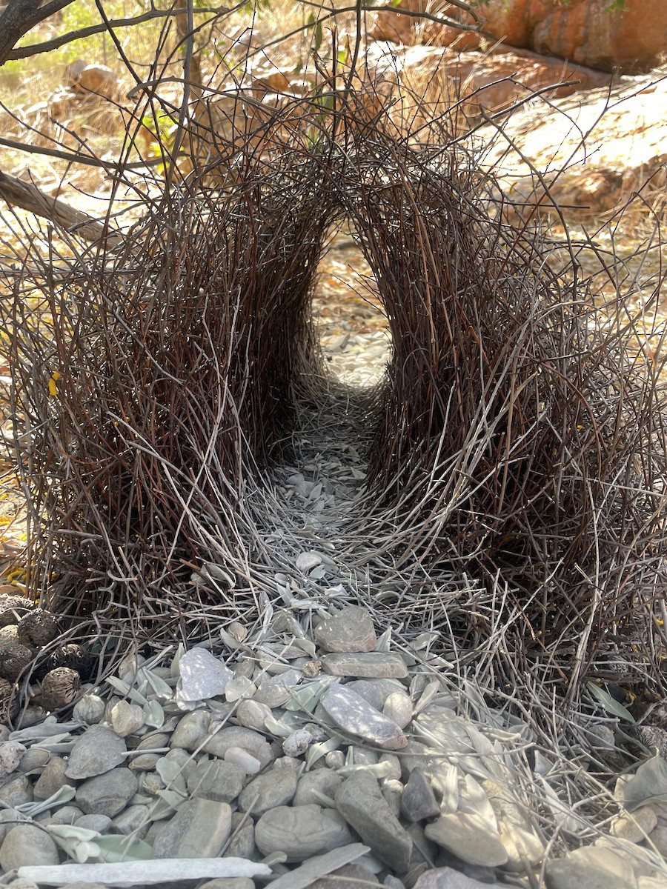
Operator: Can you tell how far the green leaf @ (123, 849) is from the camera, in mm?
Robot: 568
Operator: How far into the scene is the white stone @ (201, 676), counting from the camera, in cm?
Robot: 65
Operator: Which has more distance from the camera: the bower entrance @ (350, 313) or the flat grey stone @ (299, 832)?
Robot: bower entrance
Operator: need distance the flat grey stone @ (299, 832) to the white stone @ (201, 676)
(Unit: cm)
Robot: 12
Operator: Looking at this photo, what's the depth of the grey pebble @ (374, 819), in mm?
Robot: 556
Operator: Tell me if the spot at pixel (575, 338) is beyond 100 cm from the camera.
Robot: no
